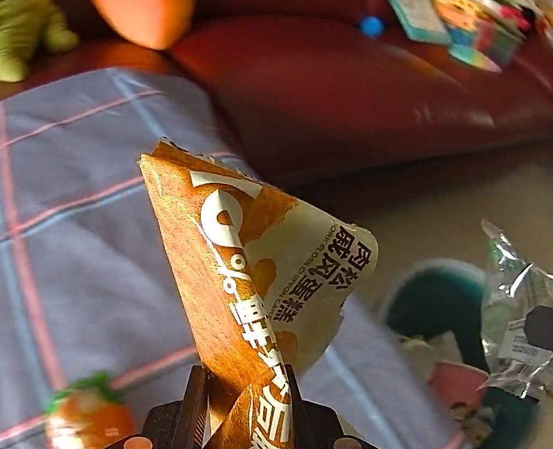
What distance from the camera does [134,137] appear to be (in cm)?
34.5

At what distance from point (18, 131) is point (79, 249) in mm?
220

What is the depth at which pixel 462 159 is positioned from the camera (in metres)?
0.882

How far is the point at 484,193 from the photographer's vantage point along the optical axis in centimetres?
125.0

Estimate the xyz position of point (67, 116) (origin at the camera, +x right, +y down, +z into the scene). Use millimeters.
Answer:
(-233, -134, 364)

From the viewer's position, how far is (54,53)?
60.2 centimetres

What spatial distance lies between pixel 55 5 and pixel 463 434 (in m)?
0.935

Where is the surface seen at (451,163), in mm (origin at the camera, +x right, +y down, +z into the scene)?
(449, -171, 866)

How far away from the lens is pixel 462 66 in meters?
0.958

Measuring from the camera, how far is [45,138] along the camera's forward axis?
1.093ft

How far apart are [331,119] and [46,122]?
43.1 centimetres

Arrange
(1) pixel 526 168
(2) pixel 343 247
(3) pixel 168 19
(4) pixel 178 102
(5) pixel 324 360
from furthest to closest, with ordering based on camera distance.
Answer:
(1) pixel 526 168, (3) pixel 168 19, (4) pixel 178 102, (5) pixel 324 360, (2) pixel 343 247

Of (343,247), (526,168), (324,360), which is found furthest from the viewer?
(526,168)

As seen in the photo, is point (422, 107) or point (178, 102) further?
point (422, 107)

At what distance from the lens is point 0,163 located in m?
0.302

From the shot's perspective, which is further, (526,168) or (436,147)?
(526,168)

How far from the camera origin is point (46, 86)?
401 mm

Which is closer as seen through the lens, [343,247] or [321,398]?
[343,247]

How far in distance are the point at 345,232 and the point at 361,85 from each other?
636 millimetres

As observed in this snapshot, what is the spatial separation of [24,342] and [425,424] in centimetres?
27.4

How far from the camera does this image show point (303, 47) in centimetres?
74.5

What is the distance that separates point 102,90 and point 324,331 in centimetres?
42.0

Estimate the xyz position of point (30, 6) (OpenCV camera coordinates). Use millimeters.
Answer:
(-447, -455, 502)
